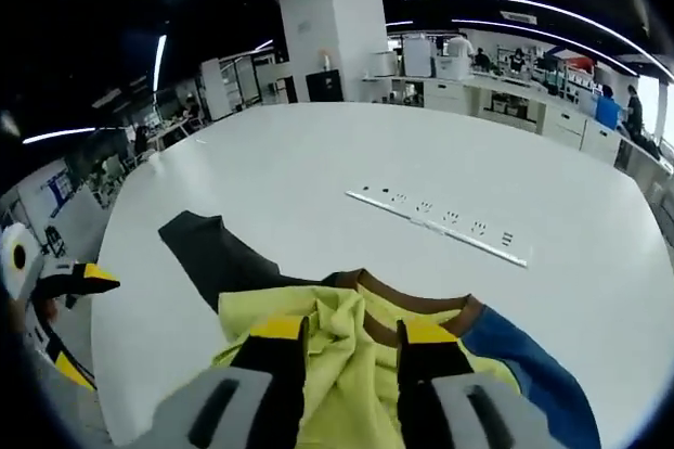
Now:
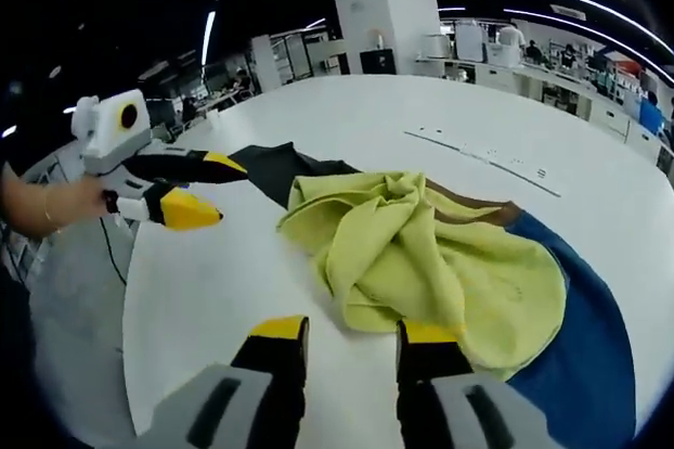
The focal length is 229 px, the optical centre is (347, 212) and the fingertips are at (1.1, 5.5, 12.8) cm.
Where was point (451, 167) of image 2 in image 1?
[399, 244]
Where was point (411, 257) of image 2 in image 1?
[350, 411]
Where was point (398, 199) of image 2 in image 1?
[332, 338]
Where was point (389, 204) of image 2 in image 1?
[323, 352]
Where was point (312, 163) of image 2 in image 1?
[241, 253]
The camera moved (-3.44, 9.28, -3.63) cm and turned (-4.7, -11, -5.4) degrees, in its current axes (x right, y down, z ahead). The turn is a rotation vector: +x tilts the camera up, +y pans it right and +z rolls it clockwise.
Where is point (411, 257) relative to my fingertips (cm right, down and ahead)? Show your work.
Match in image 1: (350, 411)
Lens distortion: too large to triangulate
Estimated depth ≈ 15.4 cm
Right of the camera = (x − centre x) × depth ÷ focal length = (411 − 347) × 15.4 ÷ 229 = 4.3 cm
Down from the camera = (y − centre y) × depth ÷ focal length = (257 − 212) × 15.4 ÷ 229 = 3.0 cm
Offset = (right, down, depth) − fingertips = (4.3, 3.0, 15.4) − (1.1, 5.5, 12.8) = (3.2, -2.5, 2.6) cm
If I closed now, would that point be between the fingertips? no
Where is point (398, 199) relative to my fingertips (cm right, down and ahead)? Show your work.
Match in image 1: (332, 338)
Lens distortion: too large to triangulate
Estimated depth ≈ 19.2 cm
Right of the camera = (x − centre x) × depth ÷ focal length = (398 − 347) × 19.2 ÷ 229 = 4.3 cm
Down from the camera = (y − centre y) × depth ÷ focal length = (199 − 212) × 19.2 ÷ 229 = -1.1 cm
Offset = (right, down, depth) − fingertips = (4.3, -1.1, 19.2) − (1.1, 5.5, 12.8) = (3.2, -6.6, 6.4) cm
If I closed now, would that point be between the fingertips? no
